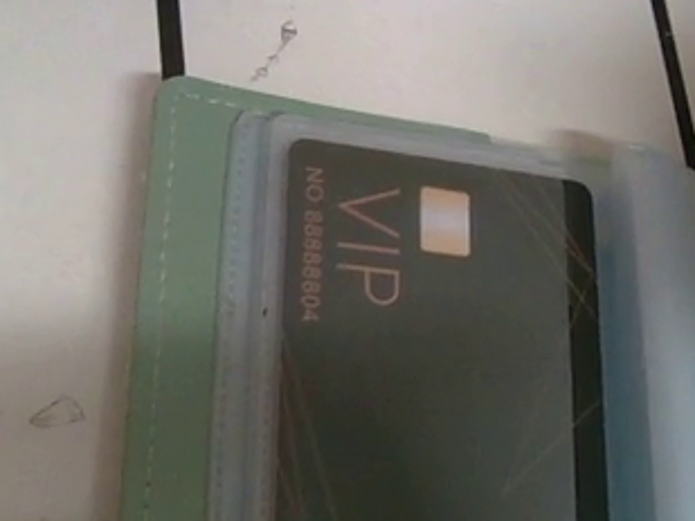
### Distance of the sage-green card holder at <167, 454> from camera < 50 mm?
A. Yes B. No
B. No

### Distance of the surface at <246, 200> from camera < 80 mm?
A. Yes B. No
B. No

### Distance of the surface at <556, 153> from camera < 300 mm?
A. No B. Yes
B. Yes

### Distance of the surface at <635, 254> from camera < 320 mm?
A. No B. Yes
B. Yes

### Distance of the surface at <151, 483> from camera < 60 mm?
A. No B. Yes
A. No

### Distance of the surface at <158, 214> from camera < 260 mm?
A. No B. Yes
B. Yes

